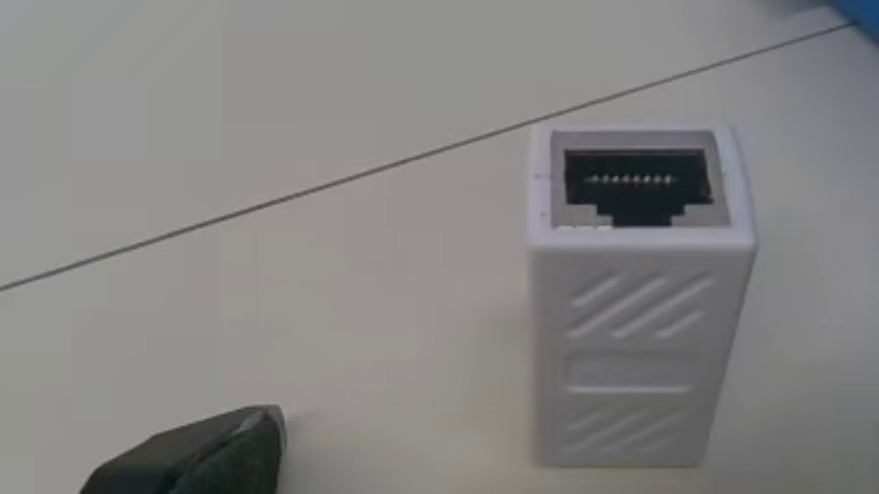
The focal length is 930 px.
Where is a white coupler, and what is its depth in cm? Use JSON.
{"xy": [633, 290], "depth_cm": 8.7}
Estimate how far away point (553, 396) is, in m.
0.10
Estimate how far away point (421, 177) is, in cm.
13.8
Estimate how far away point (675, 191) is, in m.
0.09
